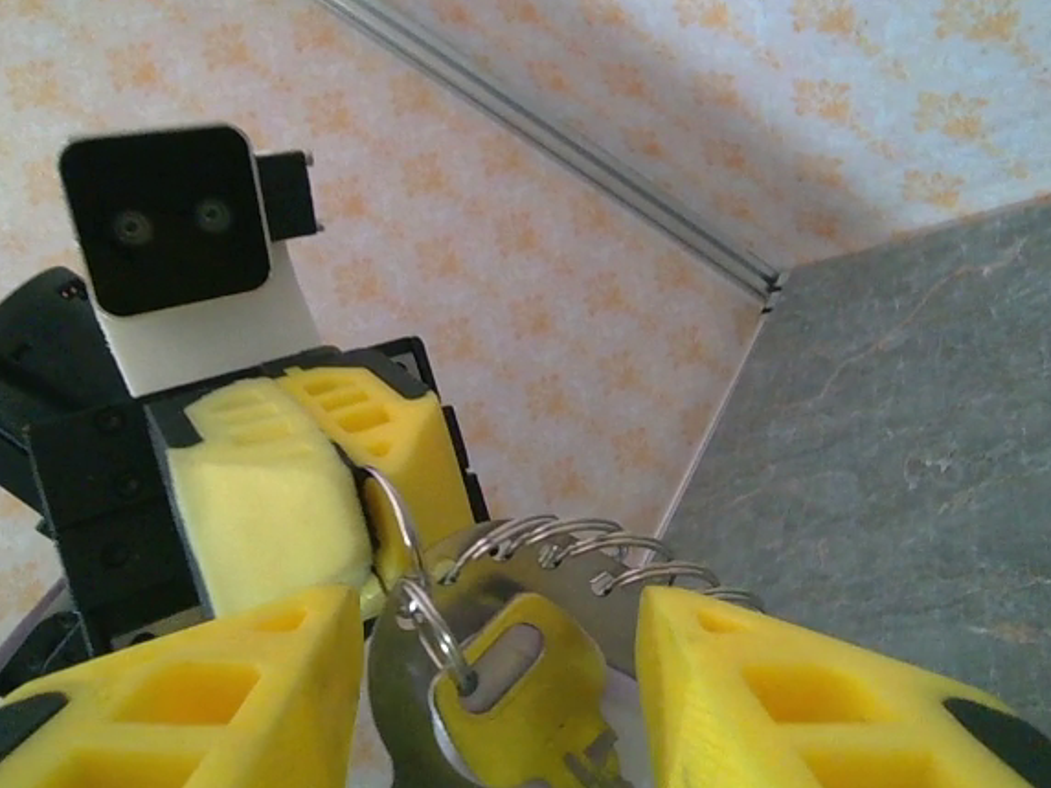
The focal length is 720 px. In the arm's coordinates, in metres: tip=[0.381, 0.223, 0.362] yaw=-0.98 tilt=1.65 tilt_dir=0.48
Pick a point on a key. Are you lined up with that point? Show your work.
Key: pixel (531, 722)
Going straight down, the gripper lands at: (546, 642)
Offset right in the picture ~ -0.011 m
Offset up in the picture ~ -0.001 m
Picture right, in the arm's axes = (cos(yaw), sin(yaw)) = (cos(-0.98), sin(-0.98)) = (0.557, -0.830)
Picture up, in the arm's axes = (-sin(yaw), cos(yaw)) = (0.830, 0.557)
Move = offset right * picture right + offset up * picture up = -0.011 * (0.557, -0.830) + (-0.001) * (0.830, 0.557) = (-0.007, 0.009) m
New position = tip + move = (0.381, 0.223) + (-0.007, 0.009) = (0.374, 0.232) m
Distance to move = sqrt((-0.007)**2 + 0.009**2) = 0.011 m
Lined up (within 0.02 m)? 0.011 < 0.02, so yes
